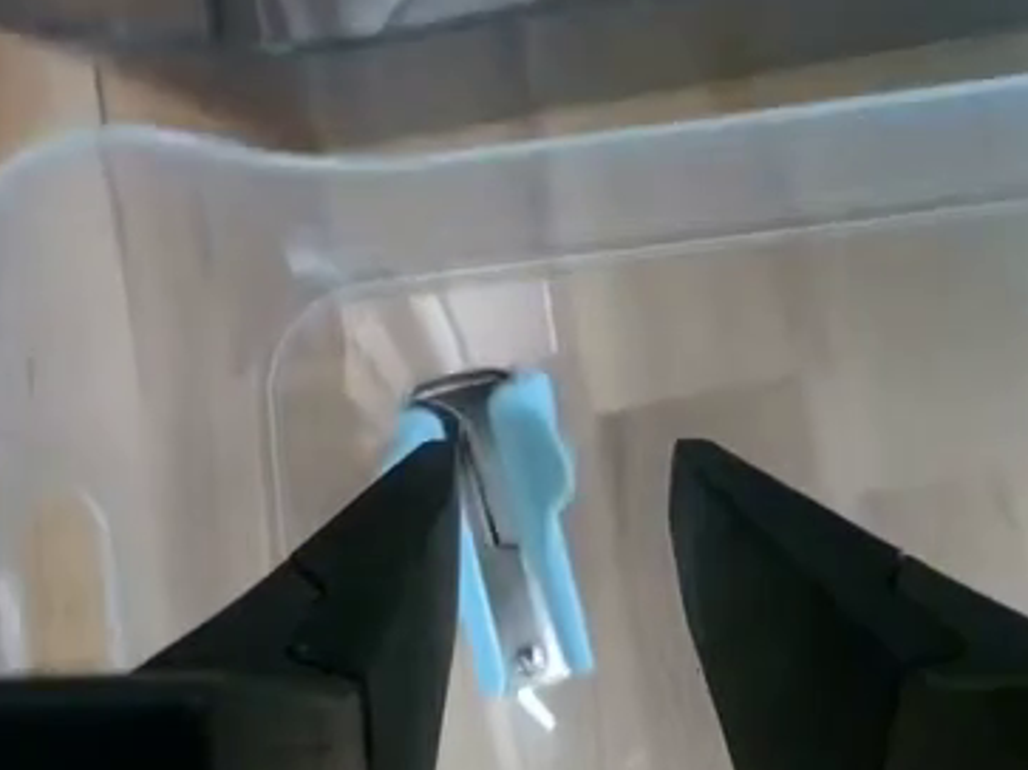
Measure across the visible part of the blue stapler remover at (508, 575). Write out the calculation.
Physical size ≈ 5.3 cm
Opposite edges: (456, 374), (538, 689)
Size in pixels = √((538 − 456)² + (689 − 374)²) = 325 px
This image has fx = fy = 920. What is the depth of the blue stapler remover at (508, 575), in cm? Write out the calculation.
Distance = focal length × physical size / size in pixels = 920 × 5.3 / 325 = 15.0 cm
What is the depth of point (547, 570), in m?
0.15
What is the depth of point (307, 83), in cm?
13.2
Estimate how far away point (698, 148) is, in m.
0.17
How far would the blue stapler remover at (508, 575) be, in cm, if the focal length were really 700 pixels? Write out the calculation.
Distance = focal length × physical size / size in pixels = 700 × 5.3 / 325 = 11.4 cm
